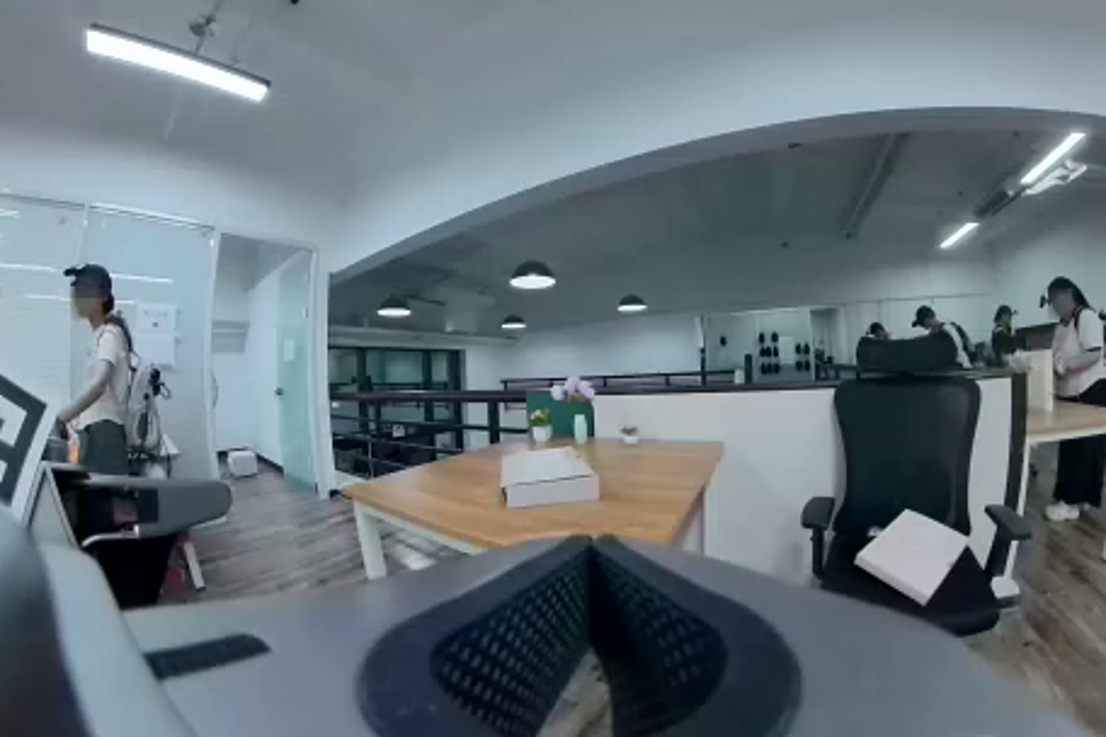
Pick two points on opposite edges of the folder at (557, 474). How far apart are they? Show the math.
Physical size ≈ 23.8 cm
Edges: (500, 481), (592, 471)
Size in pixels = sqrt((592 - 500)^2 + (481 - 471)^2) = 93 px
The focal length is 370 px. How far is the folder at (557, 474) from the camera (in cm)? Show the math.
Depth = focal length * physical size / size in pixels = 370 * 23.8 / 93 = 94.7 cm
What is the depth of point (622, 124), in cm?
172.7
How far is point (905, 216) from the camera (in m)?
4.626
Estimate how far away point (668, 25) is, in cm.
157.1
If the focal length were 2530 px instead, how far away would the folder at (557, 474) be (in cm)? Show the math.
Depth = focal length * physical size / size in pixels = 2530 * 23.8 / 93 = 647.5 cm
